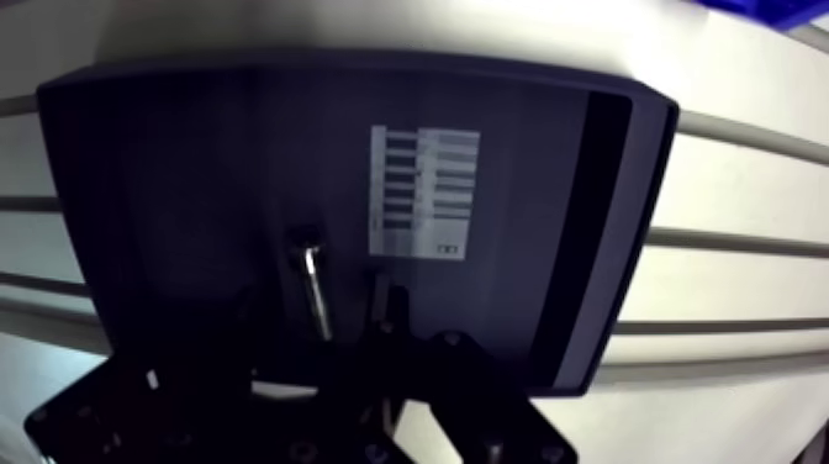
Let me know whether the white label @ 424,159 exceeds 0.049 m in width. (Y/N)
N
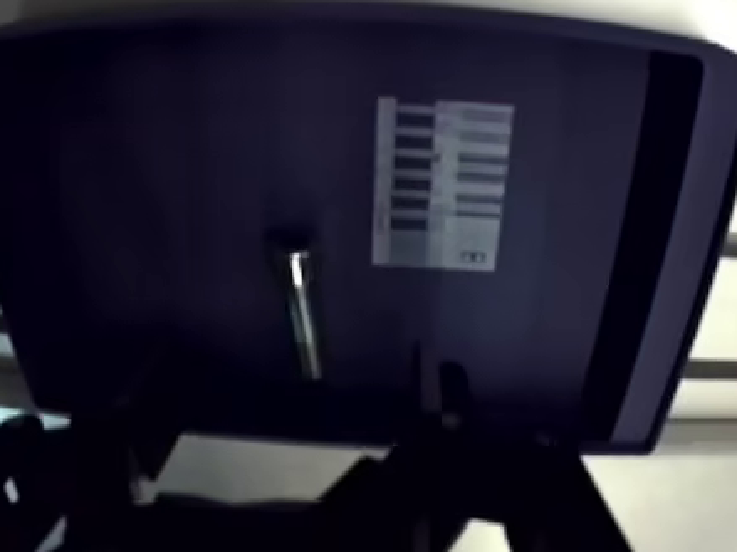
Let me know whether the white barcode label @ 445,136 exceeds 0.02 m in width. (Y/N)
Y
